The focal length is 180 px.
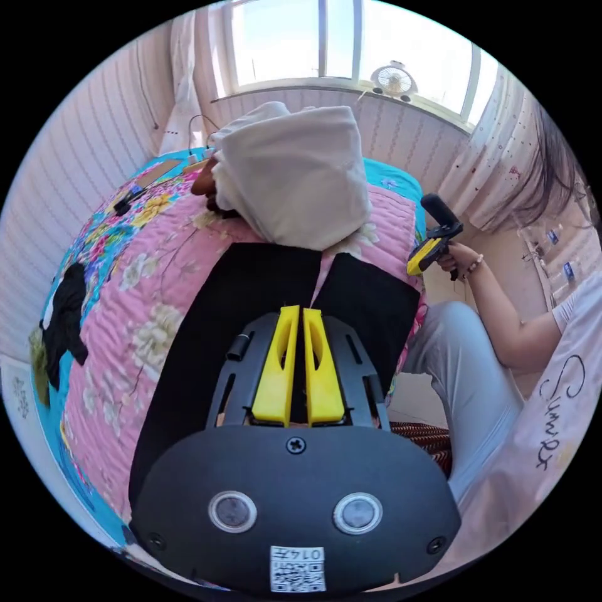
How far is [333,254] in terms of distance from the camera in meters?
0.518

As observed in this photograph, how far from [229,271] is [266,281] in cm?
12.9

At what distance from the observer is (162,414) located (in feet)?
1.084

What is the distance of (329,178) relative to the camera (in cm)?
38.1

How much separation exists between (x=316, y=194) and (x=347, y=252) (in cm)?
19.8

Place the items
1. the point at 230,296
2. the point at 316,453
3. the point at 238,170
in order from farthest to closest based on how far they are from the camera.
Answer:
the point at 230,296 → the point at 238,170 → the point at 316,453

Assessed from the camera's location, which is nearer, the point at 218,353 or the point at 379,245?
the point at 218,353

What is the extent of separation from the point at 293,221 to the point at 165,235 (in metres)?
0.595

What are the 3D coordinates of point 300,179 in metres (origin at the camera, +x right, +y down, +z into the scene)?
(-0.007, -0.307, 0.359)

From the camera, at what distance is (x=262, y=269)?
49.4 centimetres

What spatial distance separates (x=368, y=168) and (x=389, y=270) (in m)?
0.681

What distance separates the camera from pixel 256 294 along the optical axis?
1.516 feet

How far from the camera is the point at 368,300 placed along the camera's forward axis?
1.454 feet

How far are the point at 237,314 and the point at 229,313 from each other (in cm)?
2.3

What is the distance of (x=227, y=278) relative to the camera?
491 mm

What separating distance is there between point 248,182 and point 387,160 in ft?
5.440

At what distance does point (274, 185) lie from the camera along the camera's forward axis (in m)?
0.353

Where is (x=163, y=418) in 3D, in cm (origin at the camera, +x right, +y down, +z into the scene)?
(-37.8, 29.8, 32.7)

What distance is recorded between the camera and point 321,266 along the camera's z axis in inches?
19.75

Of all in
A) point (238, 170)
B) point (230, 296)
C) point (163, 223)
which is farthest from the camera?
point (163, 223)

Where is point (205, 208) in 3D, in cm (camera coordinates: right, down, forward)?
(-42.8, -43.3, 63.3)

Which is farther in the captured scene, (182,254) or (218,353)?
(182,254)

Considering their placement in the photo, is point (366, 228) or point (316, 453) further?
point (366, 228)
